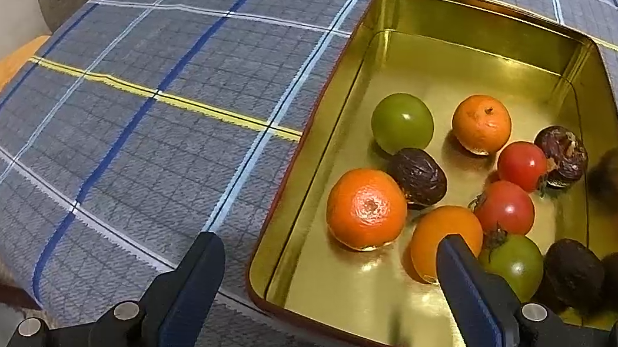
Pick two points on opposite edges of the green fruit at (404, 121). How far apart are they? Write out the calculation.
Actual size ≈ 3.5 cm
Opposite edges: (371, 128), (432, 116)
Apparent size = sqrt((432 - 371)^2 + (128 - 116)^2) = 62 px
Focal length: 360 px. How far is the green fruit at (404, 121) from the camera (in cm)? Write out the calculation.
Depth = focal length * actual size / apparent size = 360 * 3.5 / 62 = 20.3 cm
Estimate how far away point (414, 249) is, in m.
0.161
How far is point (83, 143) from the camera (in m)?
0.235
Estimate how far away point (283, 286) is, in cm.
17.3
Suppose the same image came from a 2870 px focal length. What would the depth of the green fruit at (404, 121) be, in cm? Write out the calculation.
Depth = focal length * actual size / apparent size = 2870 * 3.5 / 62 = 162.0 cm
